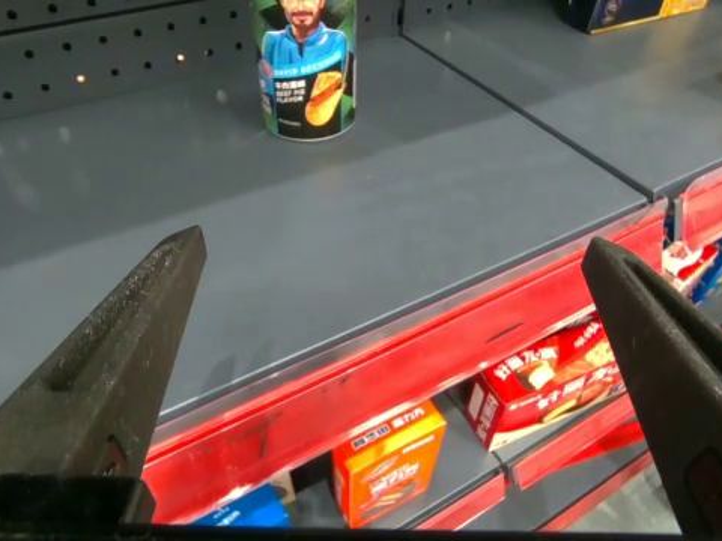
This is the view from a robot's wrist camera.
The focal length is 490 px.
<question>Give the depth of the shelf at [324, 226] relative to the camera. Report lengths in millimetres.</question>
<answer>about 282 mm</answer>
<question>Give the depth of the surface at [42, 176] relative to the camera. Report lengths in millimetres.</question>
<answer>about 313 mm</answer>
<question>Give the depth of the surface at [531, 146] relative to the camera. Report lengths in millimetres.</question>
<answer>about 343 mm</answer>
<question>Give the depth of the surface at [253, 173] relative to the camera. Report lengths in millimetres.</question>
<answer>about 315 mm</answer>
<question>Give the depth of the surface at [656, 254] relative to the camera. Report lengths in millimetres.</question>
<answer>about 312 mm</answer>
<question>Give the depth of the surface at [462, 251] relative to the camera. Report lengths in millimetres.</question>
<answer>about 269 mm</answer>
